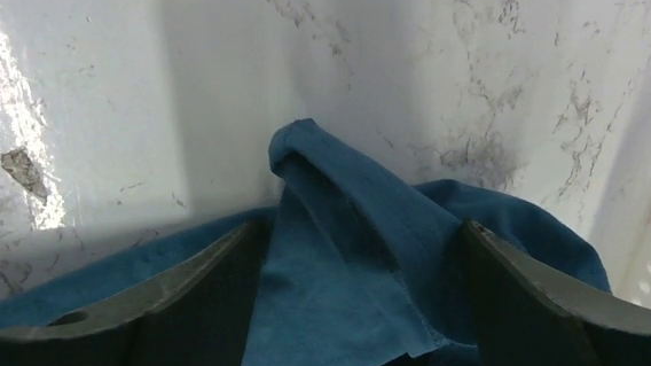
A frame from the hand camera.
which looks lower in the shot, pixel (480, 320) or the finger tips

Pixel (480, 320).

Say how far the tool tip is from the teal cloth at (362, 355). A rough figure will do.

5 centimeters.

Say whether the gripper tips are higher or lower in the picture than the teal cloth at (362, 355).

Higher.

